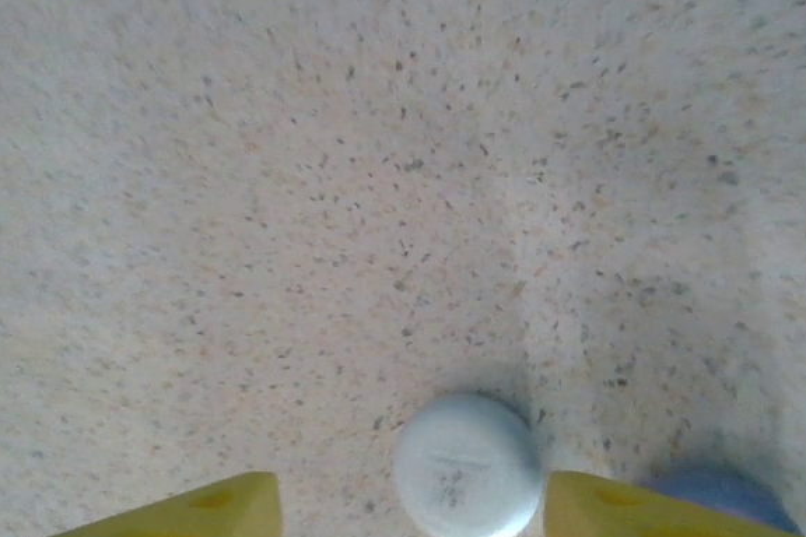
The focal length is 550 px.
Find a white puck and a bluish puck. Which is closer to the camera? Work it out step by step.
White puck: at (468, 470), depth ≈ 17.0 cm
Bluish puck: at (724, 492), depth ≈ 14.6 cm
Depths: 14.6 < 17.0
Closer to the camera: bluish puck
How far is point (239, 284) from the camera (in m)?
0.231
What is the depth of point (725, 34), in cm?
16.3
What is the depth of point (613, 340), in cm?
17.4
